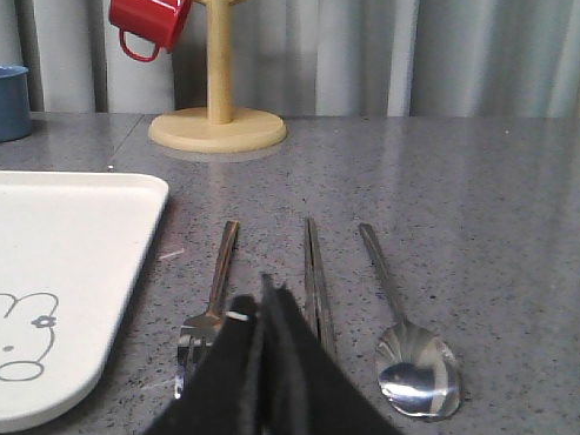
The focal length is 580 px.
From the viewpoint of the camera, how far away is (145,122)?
65.5cm

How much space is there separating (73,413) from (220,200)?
0.777ft

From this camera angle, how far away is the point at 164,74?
2.233 ft

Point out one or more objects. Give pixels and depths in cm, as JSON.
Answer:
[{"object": "fork", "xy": [202, 326], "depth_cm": 28.1}, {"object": "wooden stand", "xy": [219, 62], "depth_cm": 60.1}, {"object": "red mug", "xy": [148, 8], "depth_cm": 52.3}]

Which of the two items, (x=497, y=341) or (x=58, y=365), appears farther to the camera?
(x=497, y=341)

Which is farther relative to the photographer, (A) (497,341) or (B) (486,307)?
(B) (486,307)

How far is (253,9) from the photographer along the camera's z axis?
67.0 centimetres

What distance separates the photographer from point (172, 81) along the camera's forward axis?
2.267ft

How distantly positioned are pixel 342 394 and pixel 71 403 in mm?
183

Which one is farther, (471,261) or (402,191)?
(402,191)

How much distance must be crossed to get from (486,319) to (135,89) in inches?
20.05

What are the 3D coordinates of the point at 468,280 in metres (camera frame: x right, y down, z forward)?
(0.105, 0.037, 0.353)

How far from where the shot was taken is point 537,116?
743 millimetres

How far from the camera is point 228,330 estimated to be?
97 millimetres

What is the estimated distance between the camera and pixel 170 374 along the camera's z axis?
0.263 meters

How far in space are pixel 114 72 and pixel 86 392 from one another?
1.689 ft

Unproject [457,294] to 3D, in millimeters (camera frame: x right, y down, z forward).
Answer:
(93, 43, 337)

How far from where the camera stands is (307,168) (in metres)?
0.530
